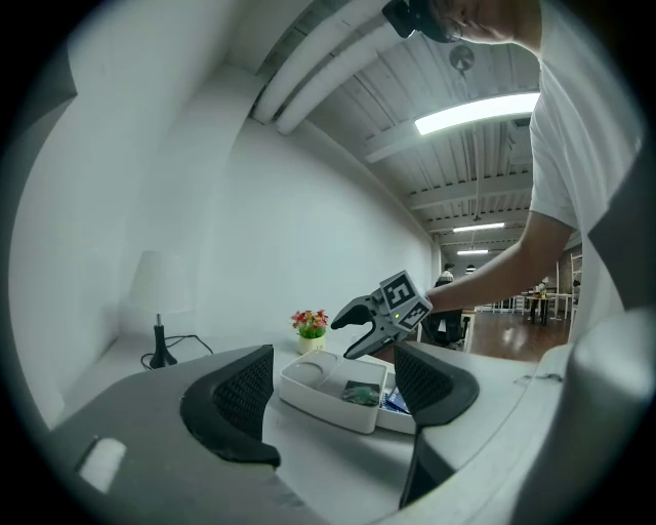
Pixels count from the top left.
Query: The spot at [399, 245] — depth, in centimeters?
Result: 257.7 centimeters
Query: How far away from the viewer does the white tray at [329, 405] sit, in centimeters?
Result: 27.8 centimeters
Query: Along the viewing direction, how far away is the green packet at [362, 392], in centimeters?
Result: 29.0 centimeters
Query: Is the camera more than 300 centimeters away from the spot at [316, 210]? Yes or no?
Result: no
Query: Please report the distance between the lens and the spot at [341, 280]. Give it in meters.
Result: 1.602 meters
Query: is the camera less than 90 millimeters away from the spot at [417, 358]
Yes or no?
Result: yes
